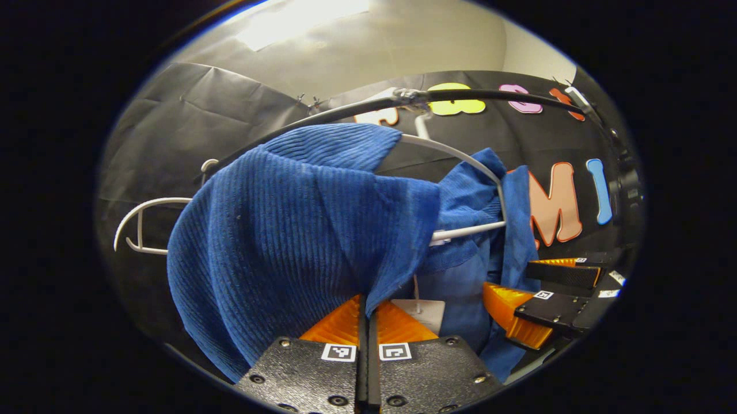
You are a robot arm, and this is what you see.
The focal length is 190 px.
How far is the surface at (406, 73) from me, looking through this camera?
Around 68.7 cm.

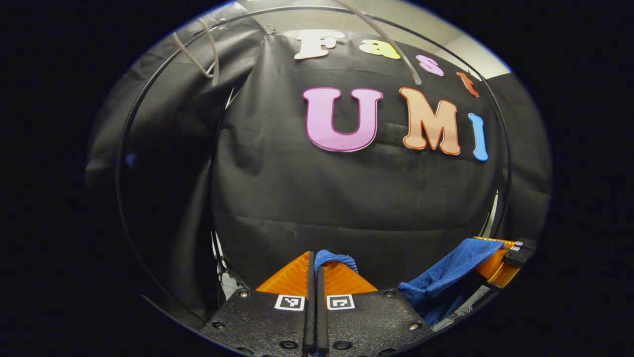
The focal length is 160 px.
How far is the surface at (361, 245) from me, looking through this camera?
Around 51.6 cm.

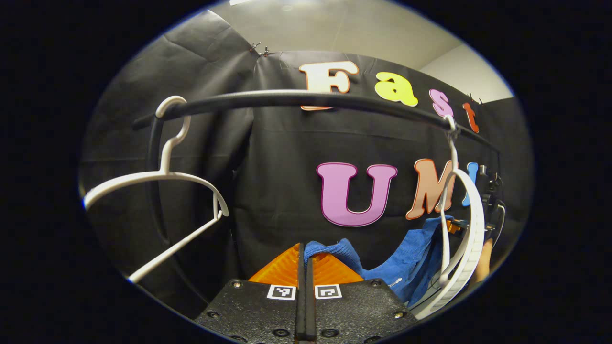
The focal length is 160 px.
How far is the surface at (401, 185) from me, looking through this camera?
Around 51.7 cm.

